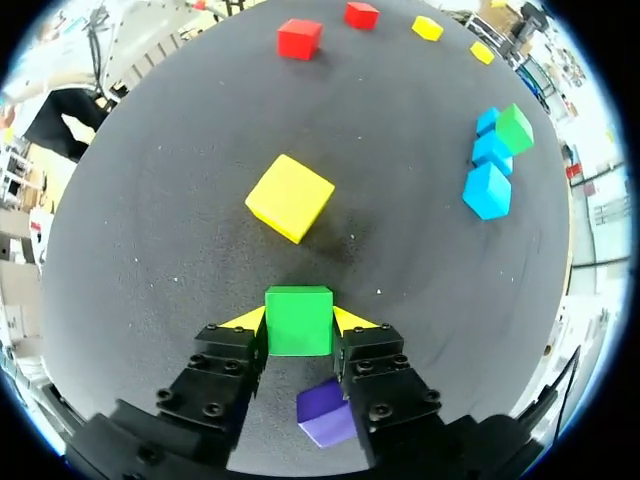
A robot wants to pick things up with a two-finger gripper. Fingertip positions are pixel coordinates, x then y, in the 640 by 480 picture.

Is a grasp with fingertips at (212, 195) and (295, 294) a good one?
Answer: No

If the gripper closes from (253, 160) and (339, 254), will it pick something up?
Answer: Yes

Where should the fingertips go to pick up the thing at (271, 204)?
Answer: [[252, 181], [332, 233]]

